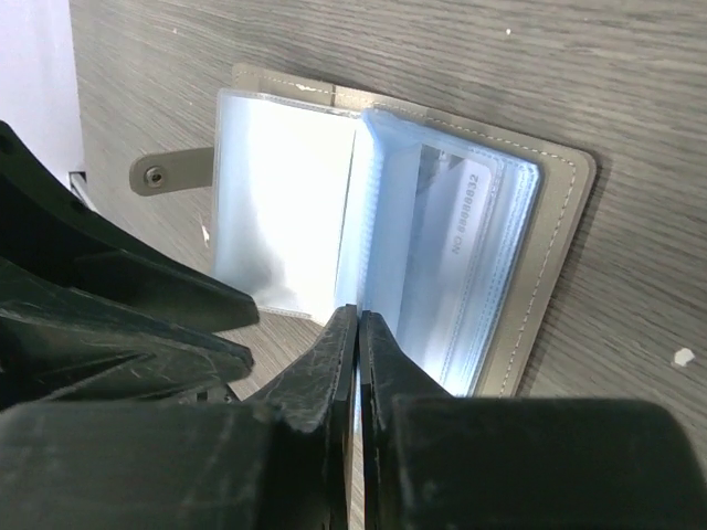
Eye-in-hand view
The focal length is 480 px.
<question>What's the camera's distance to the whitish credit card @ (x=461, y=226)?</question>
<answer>About 0.149 m.</answer>
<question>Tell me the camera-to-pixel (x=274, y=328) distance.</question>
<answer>I'd estimate 0.272 m.</answer>
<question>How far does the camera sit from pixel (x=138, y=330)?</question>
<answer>It's roughly 0.162 m from the lens.</answer>
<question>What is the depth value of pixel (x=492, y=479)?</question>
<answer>It's about 0.030 m away.</answer>
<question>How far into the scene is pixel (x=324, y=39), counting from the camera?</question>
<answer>Roughly 0.190 m from the viewpoint.</answer>
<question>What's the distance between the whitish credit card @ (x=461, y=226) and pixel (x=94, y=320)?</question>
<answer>Around 0.121 m.</answer>
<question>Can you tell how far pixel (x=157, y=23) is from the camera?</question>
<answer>Looks like 0.317 m.</answer>
